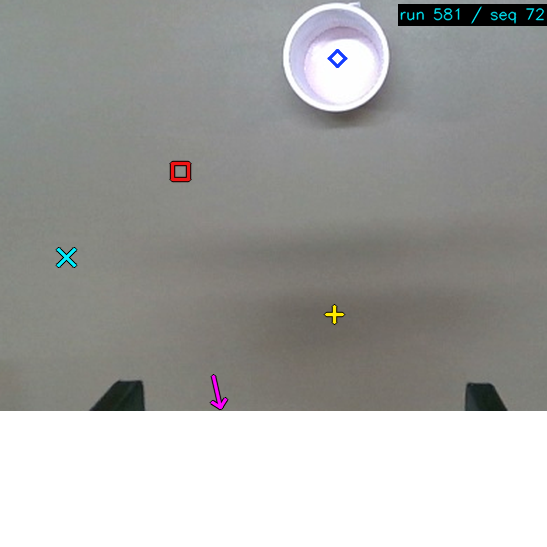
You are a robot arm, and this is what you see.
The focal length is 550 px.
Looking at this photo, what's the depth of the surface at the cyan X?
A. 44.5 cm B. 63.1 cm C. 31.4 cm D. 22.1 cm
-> B. 63.1 cm
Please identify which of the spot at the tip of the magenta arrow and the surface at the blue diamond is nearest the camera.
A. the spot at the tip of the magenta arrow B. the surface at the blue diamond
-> B. the surface at the blue diamond
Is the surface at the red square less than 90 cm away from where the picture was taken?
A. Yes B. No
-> A. Yes
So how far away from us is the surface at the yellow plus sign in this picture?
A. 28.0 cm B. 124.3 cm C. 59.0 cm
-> C. 59.0 cm
